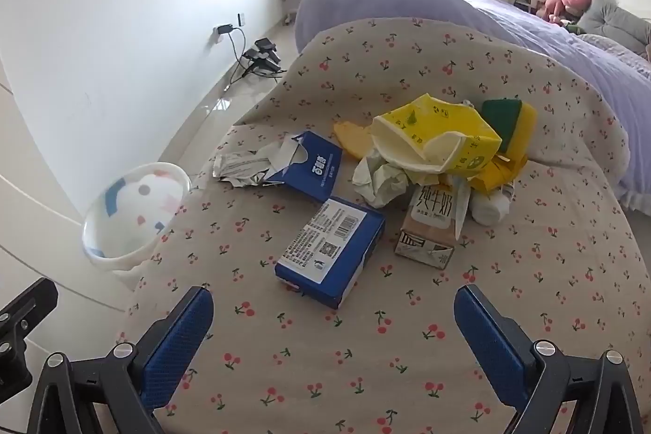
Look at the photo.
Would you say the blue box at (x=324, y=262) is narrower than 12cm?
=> Yes.
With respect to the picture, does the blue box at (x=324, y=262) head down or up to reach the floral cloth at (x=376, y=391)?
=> down
